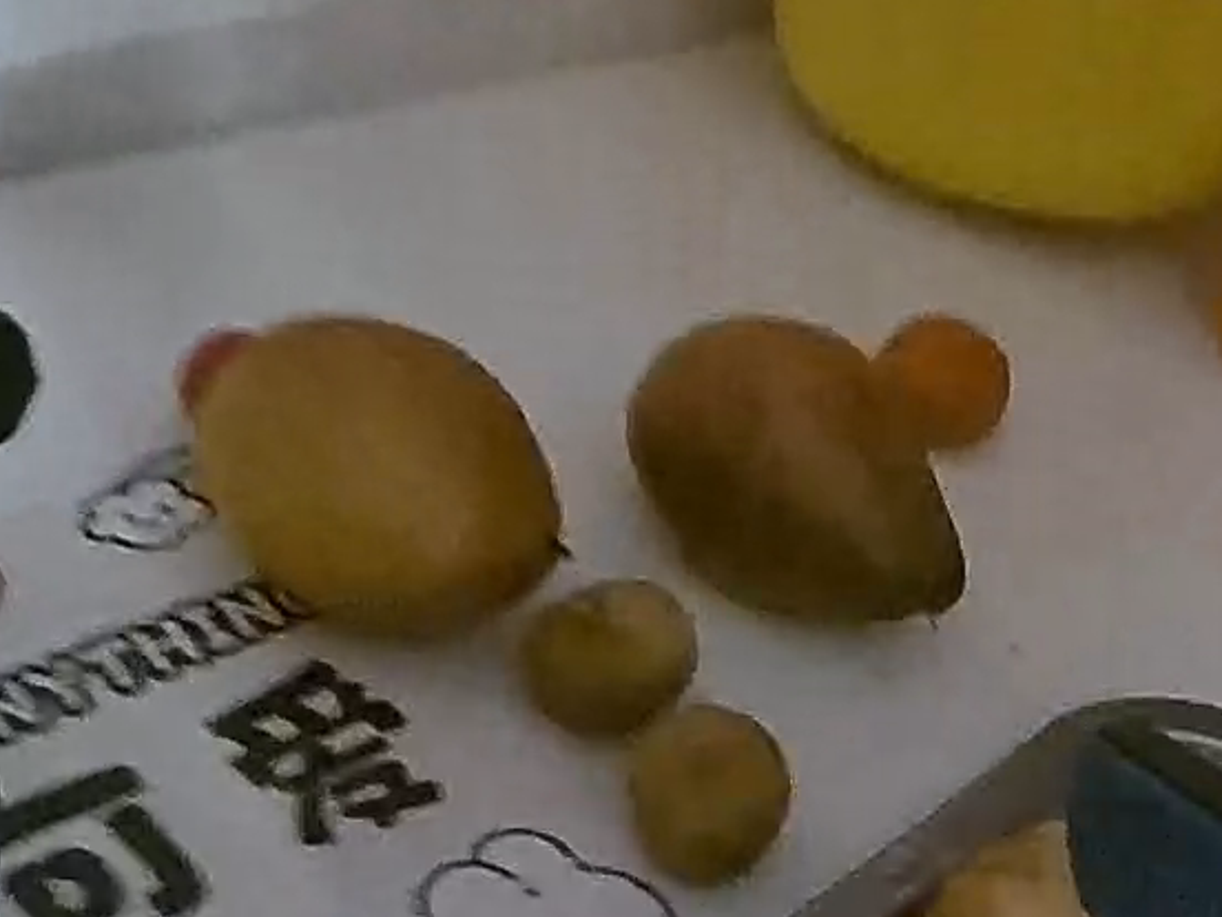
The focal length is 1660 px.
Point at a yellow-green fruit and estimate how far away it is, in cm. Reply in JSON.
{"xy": [359, 457], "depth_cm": 28.1}
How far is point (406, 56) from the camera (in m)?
0.487
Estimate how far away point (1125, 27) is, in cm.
40.7
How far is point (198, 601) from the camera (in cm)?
30.2
